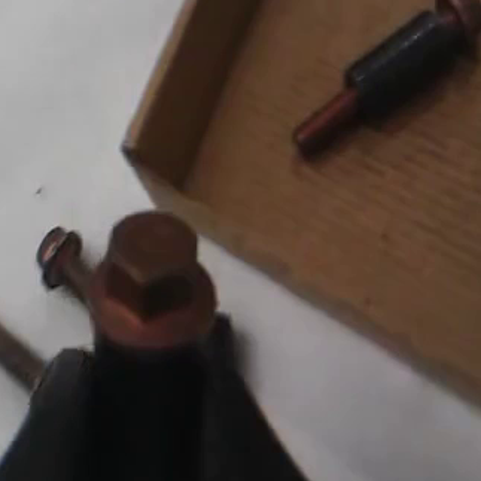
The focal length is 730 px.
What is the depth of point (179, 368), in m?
0.10
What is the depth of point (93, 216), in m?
0.28
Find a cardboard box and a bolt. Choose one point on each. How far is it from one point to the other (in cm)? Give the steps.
Cardboard box: pixel (457, 228), depth ≈ 24.2 cm
Bolt: pixel (425, 46), depth ≈ 25.0 cm
Offset in the image plane ≈ 6.1 cm
Depth offset = 25.0 - 24.2 = 0.8 cm
Total distance = √(offset in the image plane² + depth offset²) = √(6.1² + 0.8²) = 6.2 cm
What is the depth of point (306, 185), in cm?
26.1
